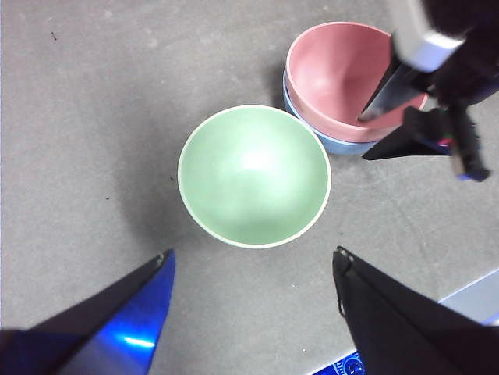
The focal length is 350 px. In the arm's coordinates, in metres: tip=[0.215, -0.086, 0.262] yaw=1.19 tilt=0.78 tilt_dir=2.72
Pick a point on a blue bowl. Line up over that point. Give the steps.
Blue bowl: at (335, 146)
Going straight down, the gripper lands at: (245, 316)
Offset right in the picture ≈ 0.094 m
Offset up in the picture ≈ 0.165 m
Picture right, in the arm's axes = (cos(yaw), sin(yaw)) = (cos(1.19), sin(1.19)) = (0.372, 0.928)
Picture up, in the arm's axes = (-sin(yaw), cos(yaw)) = (-0.928, 0.372)
Move = offset right * picture right + offset up * picture up = 0.094 * (0.372, 0.928) + 0.165 * (-0.928, 0.372) = (-0.118, 0.149) m
Goal = tip + move = (0.215, -0.086) + (-0.118, 0.149) = (0.097, 0.063) m
Length of the move = sqrt((-0.118)^2 + 0.149^2) = 0.190 m
Already lined up (within 0.02 m)? 0.190 >= 0.02, so no
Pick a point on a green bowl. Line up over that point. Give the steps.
Green bowl: at (255, 172)
Going straight down, the gripper lands at: (245, 316)
Offset right in the picture ≈ 0.011 m
Offset up in the picture ≈ 0.159 m
Picture right, in the arm's axes = (cos(yaw), sin(yaw)) = (cos(1.19), sin(1.19)) = (0.372, 0.928)
Picture up, in the arm's axes = (-sin(yaw), cos(yaw)) = (-0.928, 0.372)
Move = offset right * picture right + offset up * picture up = 0.011 * (0.372, 0.928) + 0.159 * (-0.928, 0.372) = (-0.143, 0.069) m
Goal = tip + move = (0.215, -0.086) + (-0.143, 0.069) = (0.072, -0.017) m
Length of the move = sqrt((-0.143)^2 + 0.069^2) = 0.159 m
Already lined up (within 0.02 m)? 0.159 >= 0.02, so no
